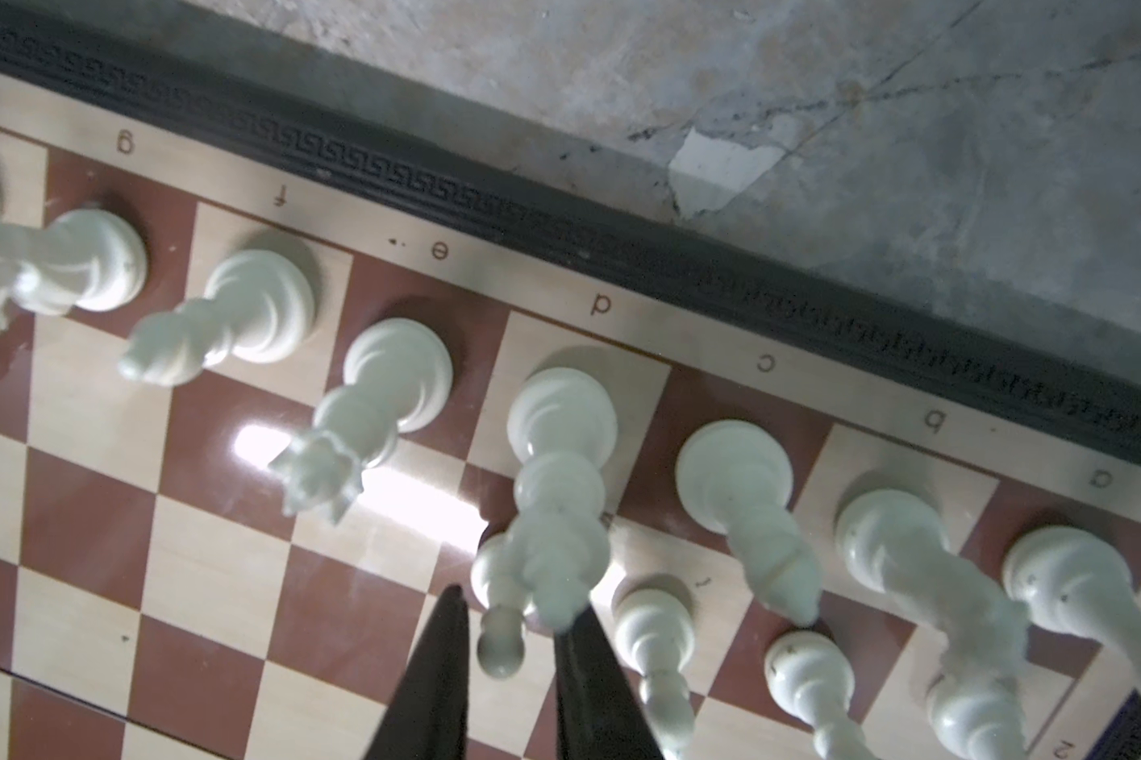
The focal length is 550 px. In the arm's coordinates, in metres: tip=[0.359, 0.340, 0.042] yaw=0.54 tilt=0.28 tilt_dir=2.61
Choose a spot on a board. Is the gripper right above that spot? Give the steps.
Board: pixel (90, 539)
Going straight down, the gripper lands at: (512, 552)
Error right in the image ≈ -0.096 m
Error up in the image ≈ -0.005 m (measured parallel to the ground, though from here the point appears above the landing spot)
Image right, in the arm's axes = (cos(yaw), sin(yaw)) = (cos(0.54), sin(0.54)) = (0.858, 0.514)
Image up, in the arm's axes = (-sin(yaw), cos(yaw)) = (-0.514, 0.858)
Move = error right * image right + error up * image up = -0.096 * (0.858, 0.514) + (-0.005) * (-0.514, 0.858) = (-0.080, -0.054) m
Target = tip + move = (0.359, 0.340) + (-0.080, -0.054) = (0.279, 0.286) m
Distance to move = sqrt((-0.080)^2 + (-0.054)^2) = 0.097 m
Lined up (within 0.02 m)? 0.097 >= 0.02, so no
